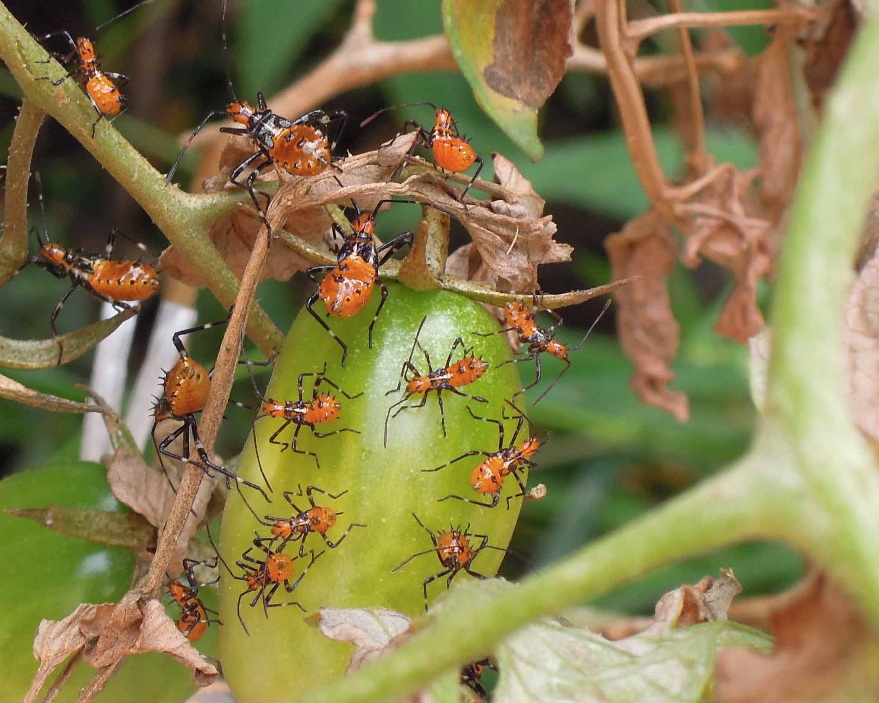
**Question:** Hey, how wide's the dried brown leaf at column 647, row 308, in inches? Answer in a sentence.
**Answer:** It's about 0.2 inches across.

**Question:** Whats the length of the dried brown leaf at column 647, row 308
Use inches. Answer in a sentence.
**Answer:** It's about 0.8 inches long.

